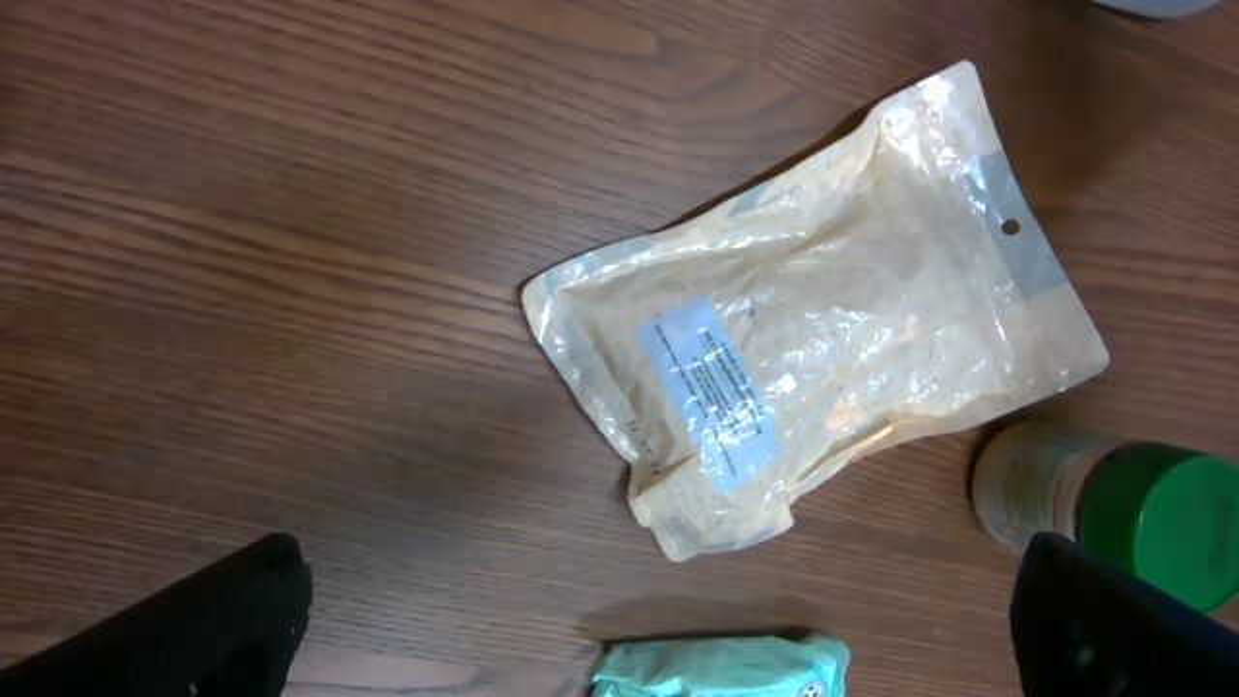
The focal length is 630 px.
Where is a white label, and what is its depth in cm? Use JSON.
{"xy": [711, 393], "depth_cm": 25.5}
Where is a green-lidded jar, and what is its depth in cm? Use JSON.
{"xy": [1135, 523], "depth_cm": 24.3}
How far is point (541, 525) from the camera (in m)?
0.273
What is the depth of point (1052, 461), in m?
0.283
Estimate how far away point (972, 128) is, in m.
0.285
